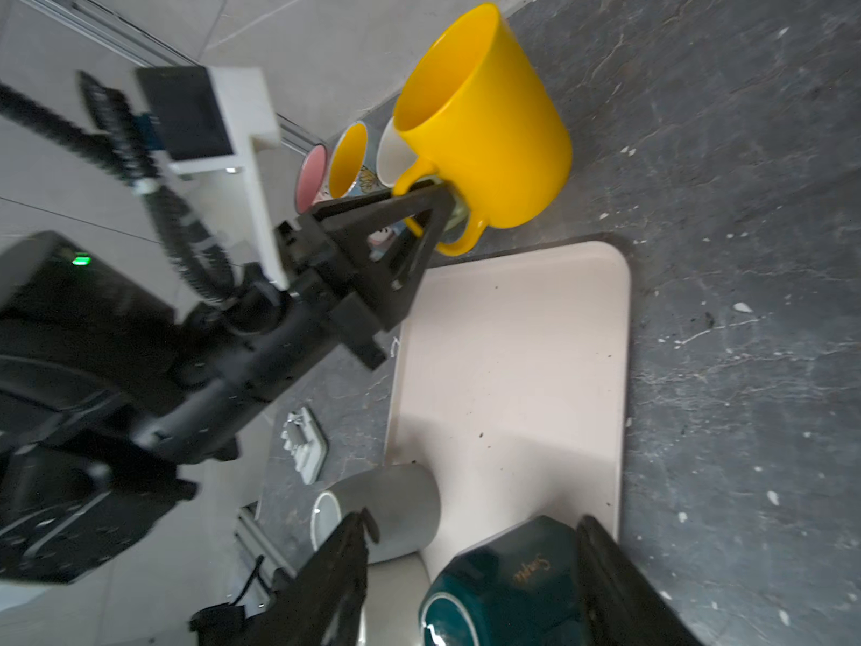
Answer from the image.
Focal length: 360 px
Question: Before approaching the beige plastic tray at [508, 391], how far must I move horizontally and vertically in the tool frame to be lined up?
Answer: 4.0 centimeters right, 11.7 centimeters down

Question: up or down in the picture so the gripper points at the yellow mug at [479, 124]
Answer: up

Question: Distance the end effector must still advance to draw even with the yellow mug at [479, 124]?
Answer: about 15.4 centimeters

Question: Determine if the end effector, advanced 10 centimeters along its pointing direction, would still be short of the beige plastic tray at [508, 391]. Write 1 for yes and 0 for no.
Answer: 1

